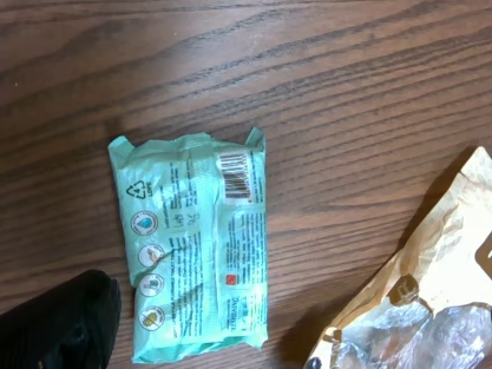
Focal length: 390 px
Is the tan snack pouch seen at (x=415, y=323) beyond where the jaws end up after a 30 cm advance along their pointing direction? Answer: nope
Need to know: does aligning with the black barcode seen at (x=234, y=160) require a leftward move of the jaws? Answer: yep
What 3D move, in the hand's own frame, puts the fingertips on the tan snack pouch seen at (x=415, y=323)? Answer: right 8.1 cm; down 14.3 cm; forward 11.2 cm
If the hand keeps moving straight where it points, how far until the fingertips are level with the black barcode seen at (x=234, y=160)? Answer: 10.9 cm
